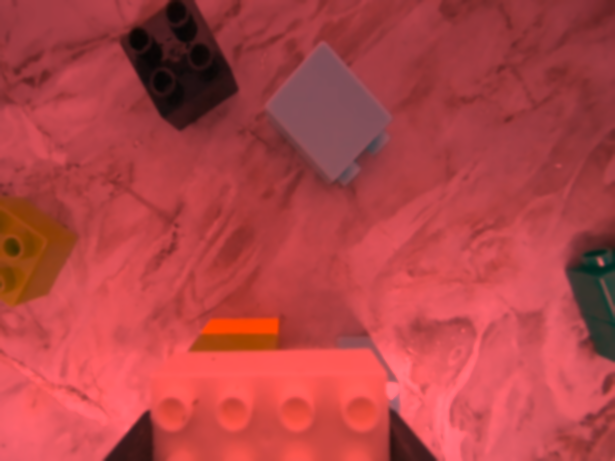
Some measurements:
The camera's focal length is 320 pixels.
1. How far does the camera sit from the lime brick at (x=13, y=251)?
5.0 in
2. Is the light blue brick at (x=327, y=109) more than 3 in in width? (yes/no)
No
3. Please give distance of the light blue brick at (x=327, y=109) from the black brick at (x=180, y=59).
2.3 in
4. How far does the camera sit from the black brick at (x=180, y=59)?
4.7 in
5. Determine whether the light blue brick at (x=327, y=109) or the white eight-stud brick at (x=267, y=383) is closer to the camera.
The white eight-stud brick
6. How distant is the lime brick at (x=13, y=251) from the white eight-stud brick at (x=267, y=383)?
4.5 in
